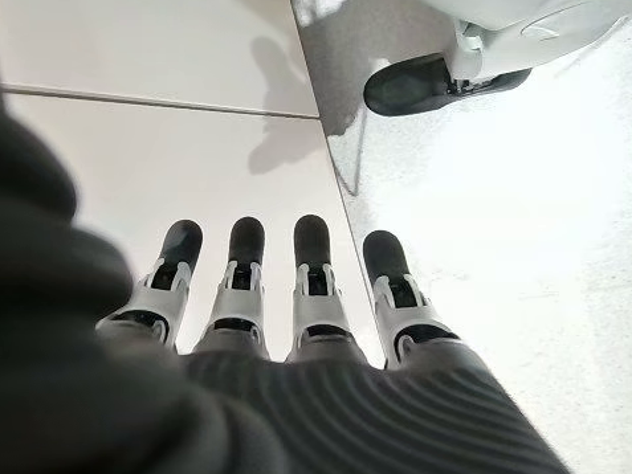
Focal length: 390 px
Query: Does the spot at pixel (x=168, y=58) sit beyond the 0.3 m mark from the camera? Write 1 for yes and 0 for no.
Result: 0
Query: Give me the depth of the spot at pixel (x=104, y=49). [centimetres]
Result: Its depth is about 16 cm.
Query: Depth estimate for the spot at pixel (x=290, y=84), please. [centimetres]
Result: Roughly 39 cm from the viewpoint.
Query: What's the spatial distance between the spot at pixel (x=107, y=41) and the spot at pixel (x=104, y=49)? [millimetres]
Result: The distance is about 7 mm.
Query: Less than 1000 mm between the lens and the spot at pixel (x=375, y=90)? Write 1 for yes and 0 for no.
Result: 1
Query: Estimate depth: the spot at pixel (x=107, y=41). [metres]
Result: It's 0.17 m away.
